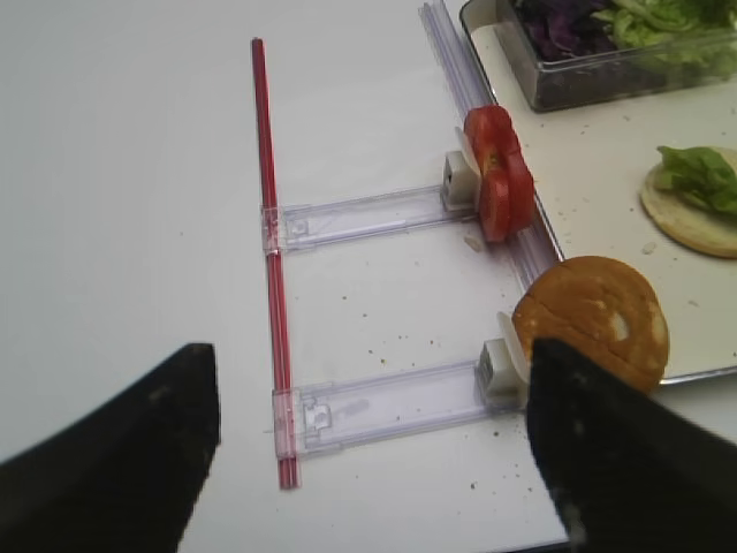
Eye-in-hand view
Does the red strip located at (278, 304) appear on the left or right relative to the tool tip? Left, judging by the image.
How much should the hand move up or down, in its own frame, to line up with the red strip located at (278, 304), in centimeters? The gripper's vertical error to the red strip located at (278, 304), expressed in its own frame, is 10.1 cm down.
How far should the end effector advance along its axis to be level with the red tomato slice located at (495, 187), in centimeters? 23.3 cm in the pointing direction.
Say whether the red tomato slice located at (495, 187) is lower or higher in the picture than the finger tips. In the picture, the red tomato slice located at (495, 187) appears higher than the finger tips.
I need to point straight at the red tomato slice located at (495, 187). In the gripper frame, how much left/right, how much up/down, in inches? Move the gripper 3.1 in to the right and 0.8 in down.
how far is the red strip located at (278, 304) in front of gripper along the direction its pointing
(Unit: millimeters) Looks like 234 mm.
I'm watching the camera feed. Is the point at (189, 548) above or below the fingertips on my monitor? In the frame, the point at (189, 548) is below the fingertips.
